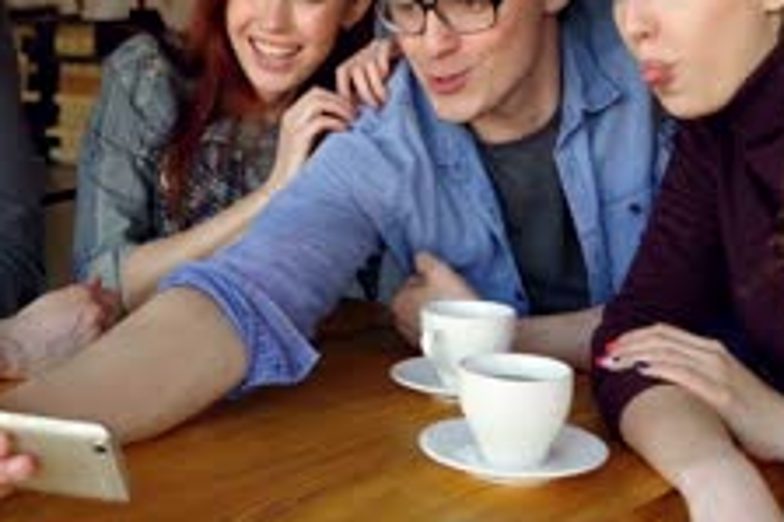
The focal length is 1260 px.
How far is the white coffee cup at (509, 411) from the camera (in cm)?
104.0
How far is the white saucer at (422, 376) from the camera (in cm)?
134.1
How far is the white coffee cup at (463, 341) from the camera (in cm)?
126.9
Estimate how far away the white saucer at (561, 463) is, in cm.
109.1
